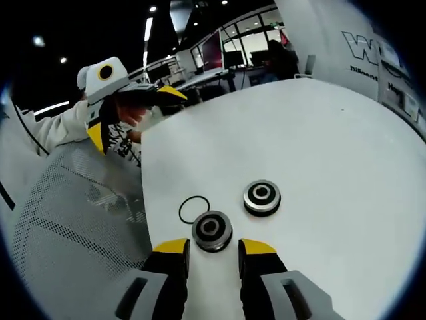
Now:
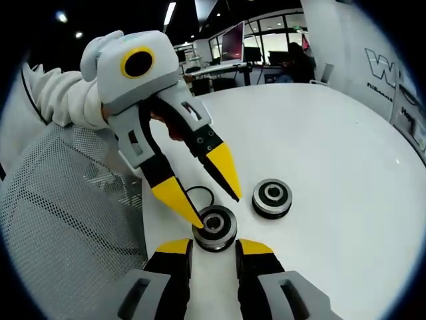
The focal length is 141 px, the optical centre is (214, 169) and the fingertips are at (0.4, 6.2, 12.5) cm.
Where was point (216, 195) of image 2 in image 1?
[210, 201]
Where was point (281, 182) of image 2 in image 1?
[268, 182]
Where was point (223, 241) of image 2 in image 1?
[219, 241]
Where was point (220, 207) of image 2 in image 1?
[215, 212]
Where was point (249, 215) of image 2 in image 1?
[242, 215]
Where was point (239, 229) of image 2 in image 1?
[234, 229]
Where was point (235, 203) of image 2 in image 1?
[227, 206]
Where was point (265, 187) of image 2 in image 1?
[254, 188]
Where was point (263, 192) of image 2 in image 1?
[251, 193]
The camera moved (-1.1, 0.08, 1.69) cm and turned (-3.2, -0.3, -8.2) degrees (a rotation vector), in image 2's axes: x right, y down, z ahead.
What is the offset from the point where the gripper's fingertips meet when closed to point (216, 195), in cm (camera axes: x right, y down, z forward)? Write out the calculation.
In image 1: (210, 201)
Lens distortion: small
Corrected for the turn = (210, 201) rotated by (3.2, 0.3, 8.2) degrees = (207, 192)
Parallax in x = 207 - 216 = -9 px, too small to triangulate
Depth by eye ~ 16.6 cm
Right of the camera = (x - centre x) * depth / focal length = (216 - 214) * 16.6 / 141 = 0.2 cm
Down from the camera = (y - centre y) * depth / focal length = (195 - 169) * 16.6 / 141 = 3.1 cm
Offset = (right, down, depth) - fingertips = (0.2, 3.1, 16.6) - (0.4, 6.2, 12.5) = (-0.2, -3.1, 4.1) cm
Between the fingers? no
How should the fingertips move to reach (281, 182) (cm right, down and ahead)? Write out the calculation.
In image 1: (268, 182)
Lens distortion: too large to triangulate
Depth by eye ~ 14.0 cm
Right of the camera ~ 7.2 cm
Down from the camera ~ 1.3 cm
Offset = (right, down, depth) - fingertips = (7.2, 1.3, 14.0) - (0.4, 6.2, 12.5) = (6.8, -4.9, 1.5) cm
Between the fingers? no
